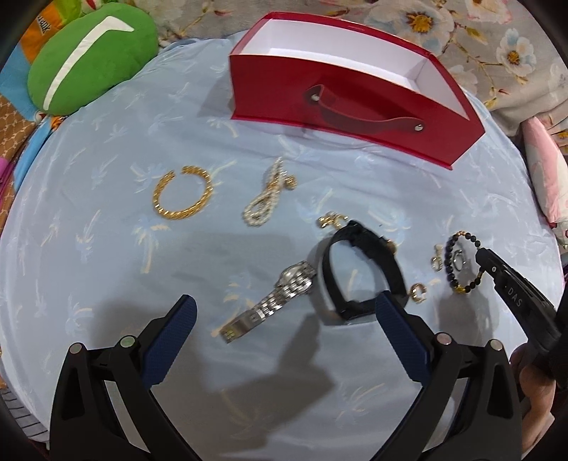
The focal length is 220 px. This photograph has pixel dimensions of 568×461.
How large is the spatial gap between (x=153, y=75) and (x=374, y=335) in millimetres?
542

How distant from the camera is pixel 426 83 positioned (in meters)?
0.288

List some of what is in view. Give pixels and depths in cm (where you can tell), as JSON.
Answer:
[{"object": "silver watch", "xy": [273, 301], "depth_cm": 15.6}, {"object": "open red box", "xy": [341, 96], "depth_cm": 19.7}, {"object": "gold bangle", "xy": [183, 195]}, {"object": "green cushion", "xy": [89, 57]}, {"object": "black watch", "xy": [359, 270], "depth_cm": 17.5}, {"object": "pearl string", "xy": [265, 200]}]

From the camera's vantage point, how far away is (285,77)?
7.30 inches

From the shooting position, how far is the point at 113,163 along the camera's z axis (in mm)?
202

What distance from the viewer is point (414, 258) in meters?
0.184

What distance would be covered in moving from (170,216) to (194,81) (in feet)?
0.868

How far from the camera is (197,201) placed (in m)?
0.187

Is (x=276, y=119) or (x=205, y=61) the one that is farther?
(x=205, y=61)

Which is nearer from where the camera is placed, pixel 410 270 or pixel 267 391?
pixel 267 391

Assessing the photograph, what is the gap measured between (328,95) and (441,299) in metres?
0.234

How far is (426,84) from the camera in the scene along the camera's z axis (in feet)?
0.949

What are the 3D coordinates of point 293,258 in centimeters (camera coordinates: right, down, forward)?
(0.7, 2.3, 17.5)

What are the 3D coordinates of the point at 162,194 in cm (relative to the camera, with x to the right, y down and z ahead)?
(-11.9, -3.5, 18.9)

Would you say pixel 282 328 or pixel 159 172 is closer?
pixel 282 328

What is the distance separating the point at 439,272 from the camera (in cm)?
18.0

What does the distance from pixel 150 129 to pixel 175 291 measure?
0.714ft

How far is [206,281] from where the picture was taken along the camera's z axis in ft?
0.526
